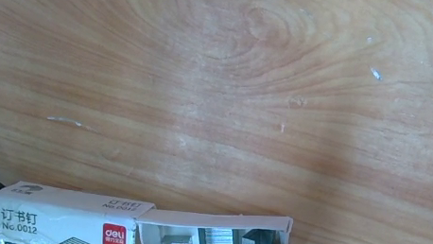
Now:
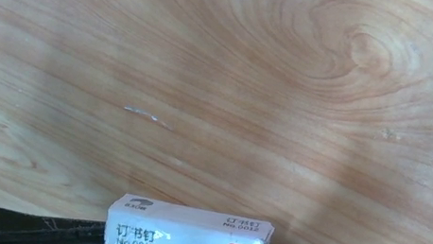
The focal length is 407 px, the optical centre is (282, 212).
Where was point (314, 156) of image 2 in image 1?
[236, 134]
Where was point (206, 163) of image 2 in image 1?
[135, 159]
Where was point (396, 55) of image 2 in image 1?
[292, 23]
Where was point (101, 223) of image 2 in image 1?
moved
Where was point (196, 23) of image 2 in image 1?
[98, 24]
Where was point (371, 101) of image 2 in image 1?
[277, 72]
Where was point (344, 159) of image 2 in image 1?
[264, 132]
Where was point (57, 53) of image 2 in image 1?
out of view
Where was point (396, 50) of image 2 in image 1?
[291, 19]
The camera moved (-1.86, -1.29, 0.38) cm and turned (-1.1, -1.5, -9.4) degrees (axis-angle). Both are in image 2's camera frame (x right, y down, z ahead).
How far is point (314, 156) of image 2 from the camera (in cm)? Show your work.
In image 1: (236, 134)
Lens distortion: small
Without the rotation = (236, 134) rotated by (1.1, 1.5, 9.4) degrees = (261, 120)
Shift in x = 261 - 314 = -53 px
Pixels from centre = 261 - 282 = -21 px
Depth = (focal length · move right - pixels from centre · move ahead) / shift = (407 · (-1.86) - (-21) · 0.38) / (-53) = (-757.02 - (-7.98)) / (-53) = -749.04 / (-53) = 14.1 cm
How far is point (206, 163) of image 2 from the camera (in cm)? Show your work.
In image 1: (135, 159)
Lens distortion: small
Without the rotation = (135, 159) rotated by (1.1, 1.5, 9.4) degrees = (158, 129)
Shift in x = 158 - 206 = -48 px
Pixels from centre = 158 - 282 = -124 px
Depth = (focal length · move right - pixels from centre · move ahead) / shift = (407 · (-1.86) - (-124) · 0.38) / (-48) = (-757.02 - (-47.12)) / (-48) = -709.9 / (-48) = 14.8 cm
